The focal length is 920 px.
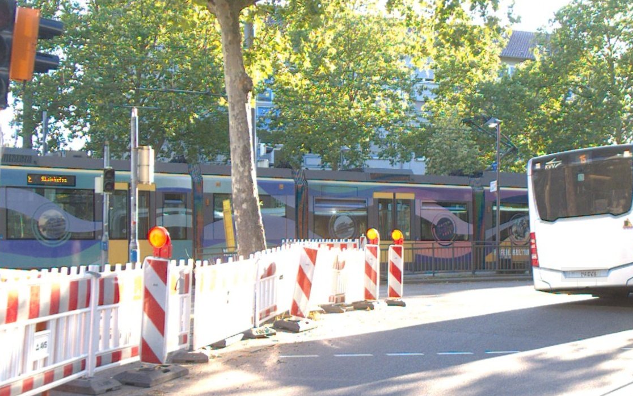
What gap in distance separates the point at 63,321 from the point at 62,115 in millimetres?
39730

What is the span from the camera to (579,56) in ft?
177

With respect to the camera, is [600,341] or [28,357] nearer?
[28,357]

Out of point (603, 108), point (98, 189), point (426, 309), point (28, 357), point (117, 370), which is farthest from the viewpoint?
point (603, 108)

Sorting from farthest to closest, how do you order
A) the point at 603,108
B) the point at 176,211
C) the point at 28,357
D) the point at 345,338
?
the point at 603,108 → the point at 176,211 → the point at 345,338 → the point at 28,357

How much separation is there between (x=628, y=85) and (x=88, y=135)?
2953cm

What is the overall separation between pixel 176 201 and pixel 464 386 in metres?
17.2

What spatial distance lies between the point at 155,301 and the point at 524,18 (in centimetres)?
886

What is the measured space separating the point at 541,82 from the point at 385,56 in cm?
1259

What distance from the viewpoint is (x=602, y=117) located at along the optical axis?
5118cm

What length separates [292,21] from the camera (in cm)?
1737

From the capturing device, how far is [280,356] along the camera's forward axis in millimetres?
11134

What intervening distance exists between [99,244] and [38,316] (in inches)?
672

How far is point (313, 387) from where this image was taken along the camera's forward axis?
9000 millimetres

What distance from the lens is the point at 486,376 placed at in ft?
32.4

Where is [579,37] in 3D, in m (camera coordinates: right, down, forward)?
(15.25, -8.84, 52.98)

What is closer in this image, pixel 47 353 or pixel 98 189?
pixel 47 353

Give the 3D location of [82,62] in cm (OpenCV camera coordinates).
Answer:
(-1091, -602, 4342)

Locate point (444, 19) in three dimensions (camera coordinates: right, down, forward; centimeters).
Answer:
(214, -284, 1536)

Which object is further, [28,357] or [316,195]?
[316,195]

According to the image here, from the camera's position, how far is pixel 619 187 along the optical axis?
56.2 feet

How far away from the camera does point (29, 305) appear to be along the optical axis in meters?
7.16

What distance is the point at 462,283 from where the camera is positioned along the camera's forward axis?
25.5 m
